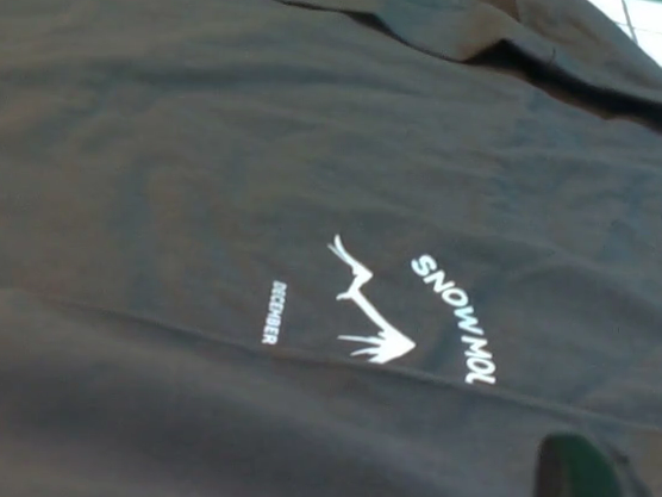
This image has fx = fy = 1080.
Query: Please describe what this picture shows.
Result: The picture shows a close view of dark, wrinkled fabric printed with a white mountain-like design and white lettering, with a dark green object partly visible at the lower right edge.
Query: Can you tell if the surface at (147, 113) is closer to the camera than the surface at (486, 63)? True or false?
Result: True.
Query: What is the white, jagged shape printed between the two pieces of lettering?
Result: It appears to be a stylised drawing of mountain peaks.
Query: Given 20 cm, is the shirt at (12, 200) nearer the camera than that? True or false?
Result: False.
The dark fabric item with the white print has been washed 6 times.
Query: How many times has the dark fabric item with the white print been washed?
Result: 6 times
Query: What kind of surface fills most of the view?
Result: Most of the view is filled by a dark, greyish-brown fabric with creases.
